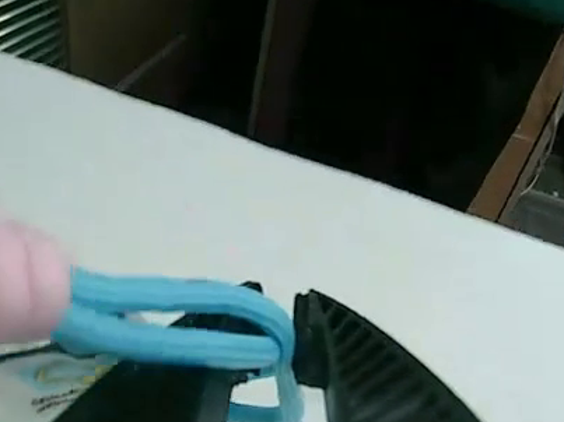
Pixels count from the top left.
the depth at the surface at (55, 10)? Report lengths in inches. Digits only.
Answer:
42.1
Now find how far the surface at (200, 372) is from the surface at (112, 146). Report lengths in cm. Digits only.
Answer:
27.3
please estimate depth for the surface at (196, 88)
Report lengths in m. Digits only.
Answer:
1.752
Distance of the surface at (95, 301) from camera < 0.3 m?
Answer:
Yes.
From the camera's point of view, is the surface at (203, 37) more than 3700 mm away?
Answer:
No.
